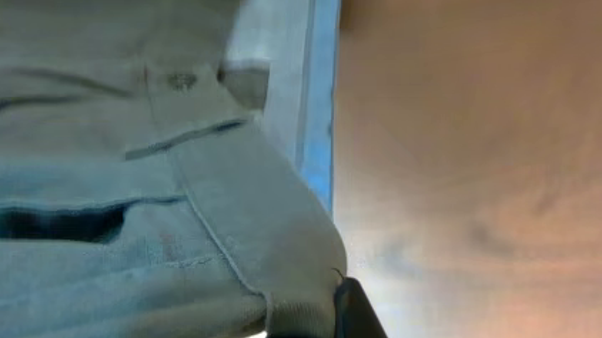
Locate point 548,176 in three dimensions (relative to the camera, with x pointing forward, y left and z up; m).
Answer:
(0.345, -0.191, -0.006)

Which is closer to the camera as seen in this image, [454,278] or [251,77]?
[251,77]

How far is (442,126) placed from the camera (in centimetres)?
33.2

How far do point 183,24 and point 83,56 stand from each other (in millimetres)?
64

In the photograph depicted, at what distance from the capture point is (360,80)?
0.321 metres

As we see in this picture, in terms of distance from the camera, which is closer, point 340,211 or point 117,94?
point 117,94

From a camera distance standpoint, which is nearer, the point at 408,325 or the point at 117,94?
the point at 117,94

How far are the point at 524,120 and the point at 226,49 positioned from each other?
219mm

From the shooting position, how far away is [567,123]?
330 mm

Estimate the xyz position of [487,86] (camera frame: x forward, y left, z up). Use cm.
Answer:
(32.1, -13.3, 5.9)

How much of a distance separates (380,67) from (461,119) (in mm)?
72

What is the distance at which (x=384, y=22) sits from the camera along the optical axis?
0.307m

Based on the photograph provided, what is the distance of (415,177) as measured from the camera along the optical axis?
347 millimetres

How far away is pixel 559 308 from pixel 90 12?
42.7cm

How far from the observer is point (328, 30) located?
294 millimetres

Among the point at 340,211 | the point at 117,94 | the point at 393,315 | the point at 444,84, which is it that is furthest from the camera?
the point at 393,315

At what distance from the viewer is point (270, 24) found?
0.296 metres

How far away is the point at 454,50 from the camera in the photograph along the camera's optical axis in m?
0.313

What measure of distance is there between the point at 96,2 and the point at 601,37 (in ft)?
1.120

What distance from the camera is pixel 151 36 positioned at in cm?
29.6

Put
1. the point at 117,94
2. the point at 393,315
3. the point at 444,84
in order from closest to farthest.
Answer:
1. the point at 117,94
2. the point at 444,84
3. the point at 393,315

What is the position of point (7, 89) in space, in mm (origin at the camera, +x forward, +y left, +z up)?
(282, 174, 48)
